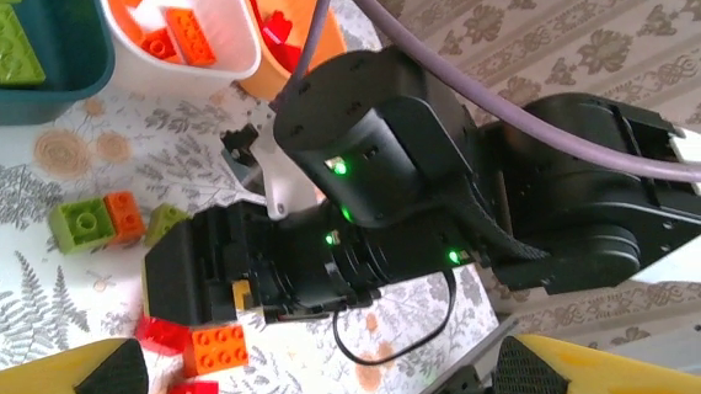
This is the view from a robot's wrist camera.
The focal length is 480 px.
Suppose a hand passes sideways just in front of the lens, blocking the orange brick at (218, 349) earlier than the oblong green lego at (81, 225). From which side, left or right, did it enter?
right
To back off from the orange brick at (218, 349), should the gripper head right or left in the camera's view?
right
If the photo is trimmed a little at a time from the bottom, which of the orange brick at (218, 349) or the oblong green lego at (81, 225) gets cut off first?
the orange brick
